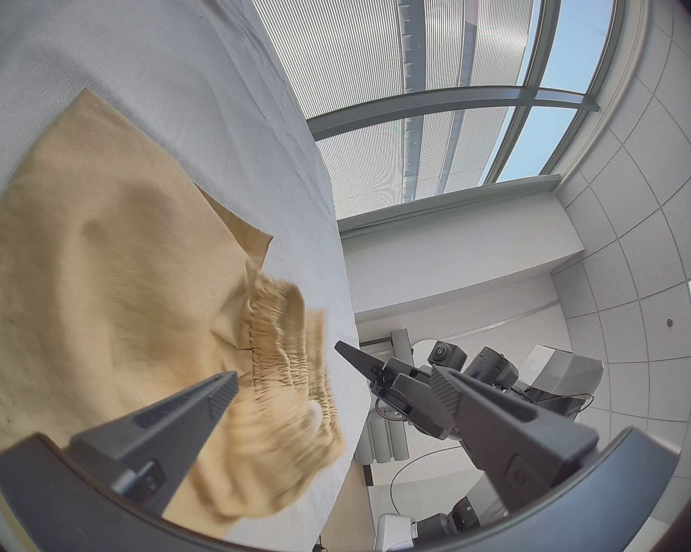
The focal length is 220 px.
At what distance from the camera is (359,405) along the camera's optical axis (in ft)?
2.144

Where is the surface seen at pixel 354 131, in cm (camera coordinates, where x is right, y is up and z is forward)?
(6.6, 89.9, 117.5)

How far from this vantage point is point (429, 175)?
166.9cm

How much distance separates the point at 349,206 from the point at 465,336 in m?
2.034

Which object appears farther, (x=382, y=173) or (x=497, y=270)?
(x=497, y=270)

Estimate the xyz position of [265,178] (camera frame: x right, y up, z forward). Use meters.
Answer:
(-0.132, 0.162, 0.322)

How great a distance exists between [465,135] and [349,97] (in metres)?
0.936

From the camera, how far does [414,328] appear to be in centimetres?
249.1

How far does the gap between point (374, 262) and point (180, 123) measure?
6.323 ft

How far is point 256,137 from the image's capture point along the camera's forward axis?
1.021ft

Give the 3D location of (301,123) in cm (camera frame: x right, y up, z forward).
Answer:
(-19.0, 68.7, 81.8)

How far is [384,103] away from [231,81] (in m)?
1.194

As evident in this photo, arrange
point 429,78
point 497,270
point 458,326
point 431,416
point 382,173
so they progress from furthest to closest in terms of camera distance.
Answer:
point 458,326 → point 497,270 → point 382,173 → point 429,78 → point 431,416

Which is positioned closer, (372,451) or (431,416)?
(431,416)

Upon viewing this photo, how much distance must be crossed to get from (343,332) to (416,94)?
143.2 centimetres

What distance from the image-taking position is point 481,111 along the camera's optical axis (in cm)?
113.1

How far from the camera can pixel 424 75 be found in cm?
93.1

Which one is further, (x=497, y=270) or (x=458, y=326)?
(x=458, y=326)

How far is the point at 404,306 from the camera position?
208.3cm

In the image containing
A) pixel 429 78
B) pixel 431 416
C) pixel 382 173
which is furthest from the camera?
pixel 382 173

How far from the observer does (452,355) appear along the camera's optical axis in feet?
0.701

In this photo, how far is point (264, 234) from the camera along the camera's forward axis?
22.4cm

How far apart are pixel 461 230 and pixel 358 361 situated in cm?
211.0
